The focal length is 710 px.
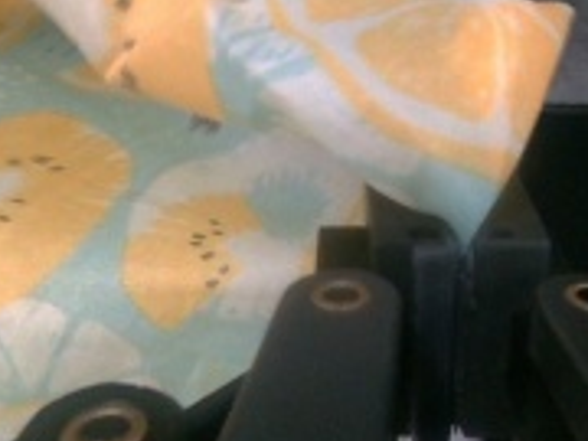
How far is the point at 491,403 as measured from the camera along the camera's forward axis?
88 mm

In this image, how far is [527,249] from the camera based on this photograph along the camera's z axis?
0.083 m

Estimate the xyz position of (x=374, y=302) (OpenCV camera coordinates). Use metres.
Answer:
(0.009, 0.009, 0.078)

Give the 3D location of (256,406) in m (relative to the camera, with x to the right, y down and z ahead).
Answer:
(-0.003, 0.017, 0.063)

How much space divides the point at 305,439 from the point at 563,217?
9.33 inches

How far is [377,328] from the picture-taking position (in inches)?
2.91

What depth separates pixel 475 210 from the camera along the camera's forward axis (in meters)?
0.093

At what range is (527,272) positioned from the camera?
0.084 metres

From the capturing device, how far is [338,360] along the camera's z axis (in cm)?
6.9

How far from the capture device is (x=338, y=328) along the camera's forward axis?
0.074 m

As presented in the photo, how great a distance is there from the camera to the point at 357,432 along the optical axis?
0.060m

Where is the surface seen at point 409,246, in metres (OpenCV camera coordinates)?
(0.014, 0.003, 0.086)

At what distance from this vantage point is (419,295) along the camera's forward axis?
3.35 inches
